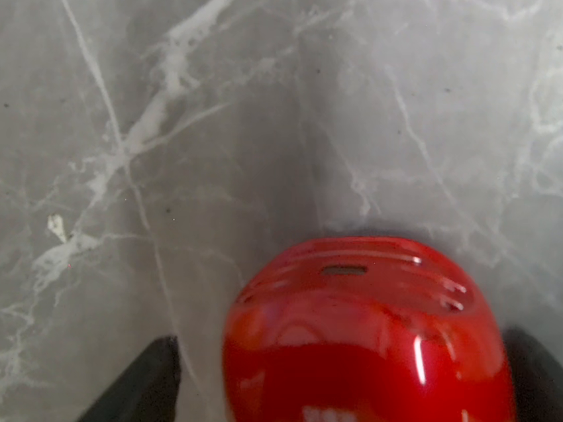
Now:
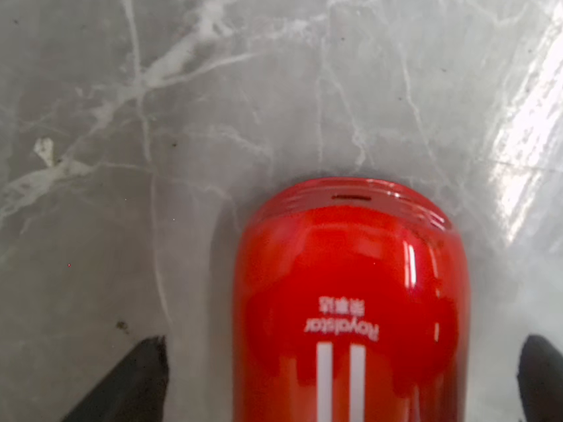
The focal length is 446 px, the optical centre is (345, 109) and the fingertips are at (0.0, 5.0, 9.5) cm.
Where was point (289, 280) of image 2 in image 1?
[267, 385]
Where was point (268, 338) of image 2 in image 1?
out of view
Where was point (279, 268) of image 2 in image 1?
[257, 370]
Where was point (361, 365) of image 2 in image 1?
out of view
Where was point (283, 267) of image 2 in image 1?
[261, 369]
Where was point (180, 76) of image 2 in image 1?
[159, 138]
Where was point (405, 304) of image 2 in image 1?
[408, 416]
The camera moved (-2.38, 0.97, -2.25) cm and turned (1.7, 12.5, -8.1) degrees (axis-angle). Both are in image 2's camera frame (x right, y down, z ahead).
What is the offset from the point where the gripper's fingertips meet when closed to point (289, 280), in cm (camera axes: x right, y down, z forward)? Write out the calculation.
In image 1: (267, 385)
Lens distortion: small
Without the rotation = (267, 385) rotated by (-1.7, -12.5, 8.1) degrees = (114, 403)
Disparity in x = 114 - 289 = -175 px
Pixels from centre = 114 - 345 = -231 px
Depth = (focal length · move right - pixels from centre · move ahead) / disparity = (446 · (-2.38) - (-231) · (-2.25)) / (-175) = (-1061.48 - 519.75) / (-175) = -1581.23 / (-175) = 9.0 cm
Right of the camera ≈ -1.1 cm
Down from the camera ≈ 3.2 cm
Offset = (right, down, depth) - fingertips = (-1.1, 3.2, 9.0) - (0.0, 5.0, 9.5) = (-1.1, -1.8, -0.5) cm
Would the fingertips close on that exact spot? no
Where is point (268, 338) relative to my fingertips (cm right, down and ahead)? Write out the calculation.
In image 1: out of view, so can't triangulate
Depth ≈ 9.5 cm
Right of the camera ≈ -1.6 cm
Down from the camera ≈ 4.6 cm
Offset = (right, down, depth) - fingertips = (-1.6, 4.6, 9.5) - (0.0, 5.0, 9.5) = (-1.6, -0.4, 0.0) cm
Would the fingertips close on that exact spot? yes
